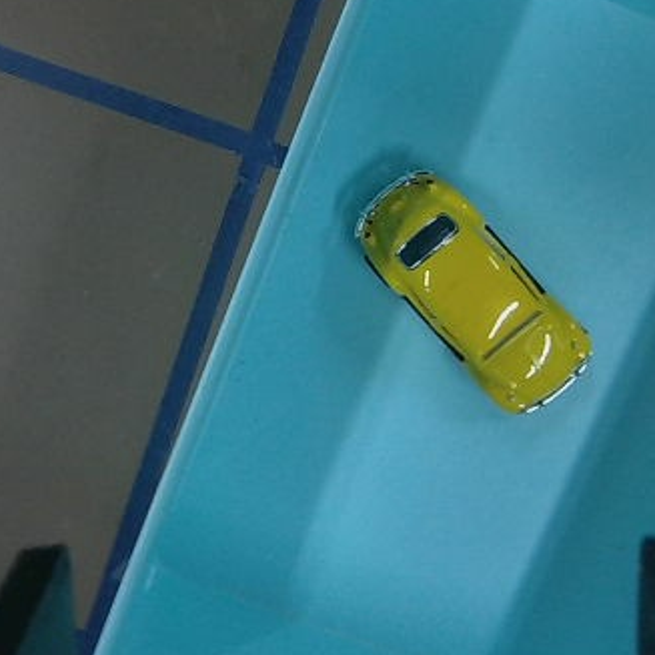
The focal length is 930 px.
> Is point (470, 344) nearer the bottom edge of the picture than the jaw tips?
No.
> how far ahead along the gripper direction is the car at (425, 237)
That'd be 203 mm.
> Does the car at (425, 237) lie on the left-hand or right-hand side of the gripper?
Easy: right.
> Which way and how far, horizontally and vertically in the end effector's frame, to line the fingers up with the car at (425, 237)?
Go 43 mm to the right and 31 mm up.
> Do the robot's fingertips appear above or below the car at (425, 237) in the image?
In the image, the robot's fingertips are below the car at (425, 237).
